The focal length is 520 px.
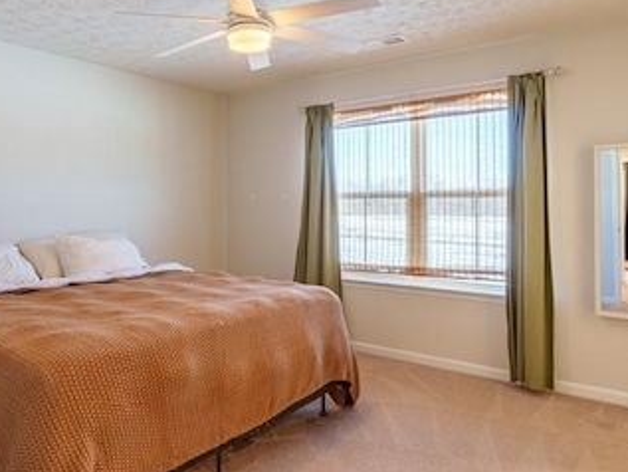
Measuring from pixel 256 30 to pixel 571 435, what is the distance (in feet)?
9.10

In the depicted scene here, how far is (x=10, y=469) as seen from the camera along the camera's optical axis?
1.60 meters

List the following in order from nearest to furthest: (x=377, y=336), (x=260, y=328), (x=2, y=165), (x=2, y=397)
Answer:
1. (x=2, y=397)
2. (x=260, y=328)
3. (x=2, y=165)
4. (x=377, y=336)

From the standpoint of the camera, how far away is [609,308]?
376 cm

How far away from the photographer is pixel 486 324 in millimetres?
4185

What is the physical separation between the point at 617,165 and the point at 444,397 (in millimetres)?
1850

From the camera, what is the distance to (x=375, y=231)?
15.5 feet

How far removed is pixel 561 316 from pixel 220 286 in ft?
7.71

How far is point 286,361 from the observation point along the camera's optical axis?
277cm

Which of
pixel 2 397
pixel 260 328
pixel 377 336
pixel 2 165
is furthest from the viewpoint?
pixel 377 336

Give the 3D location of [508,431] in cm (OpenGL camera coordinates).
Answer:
(104, -108, -323)

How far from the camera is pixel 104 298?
2.84 meters

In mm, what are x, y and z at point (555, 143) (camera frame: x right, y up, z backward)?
(1607, 651, -3869)

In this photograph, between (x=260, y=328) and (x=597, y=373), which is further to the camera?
(x=597, y=373)

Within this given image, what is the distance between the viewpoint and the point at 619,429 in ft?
11.0

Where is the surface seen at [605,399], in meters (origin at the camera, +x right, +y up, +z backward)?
(1.82, -1.03, -3.81)

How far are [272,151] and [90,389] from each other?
3670mm

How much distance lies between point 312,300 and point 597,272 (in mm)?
1942

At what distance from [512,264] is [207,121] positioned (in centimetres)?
310

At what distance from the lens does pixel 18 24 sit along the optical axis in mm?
3060

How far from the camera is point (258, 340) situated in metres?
2.60

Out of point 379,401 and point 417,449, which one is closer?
point 417,449
